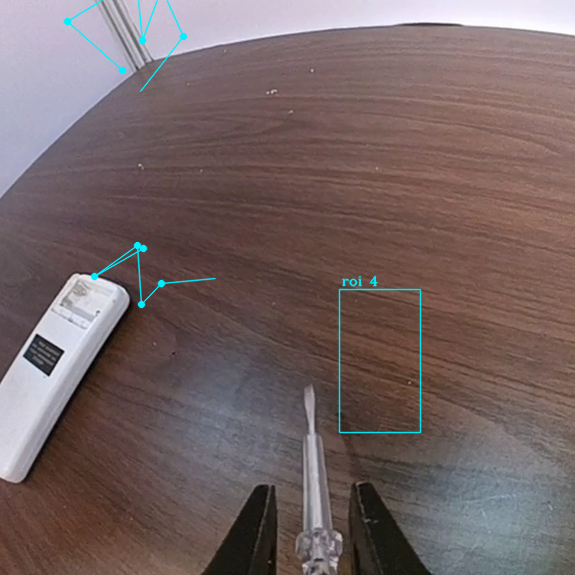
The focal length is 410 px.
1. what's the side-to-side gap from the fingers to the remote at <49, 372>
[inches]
5.6 inches left.
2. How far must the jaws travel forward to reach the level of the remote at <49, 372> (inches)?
3.6 inches or so.
